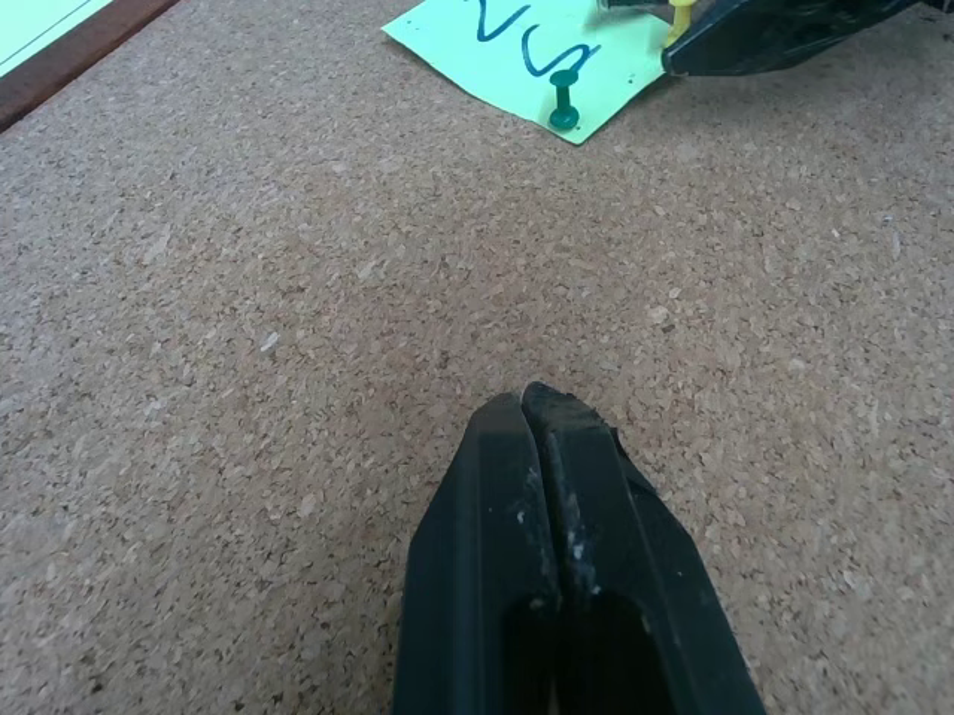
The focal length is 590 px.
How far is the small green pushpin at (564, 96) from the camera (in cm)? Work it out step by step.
Real span ≈ 1.6 cm
Opposite edges: (564, 70), (564, 130)
Span in the image = 130 - 70 = 60 px
Depth = focal length * real span / span in the image = 590 * 1.6 / 60 = 15.7 cm
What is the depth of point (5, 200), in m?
0.146
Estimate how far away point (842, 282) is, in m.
0.123
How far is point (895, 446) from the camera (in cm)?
10.2
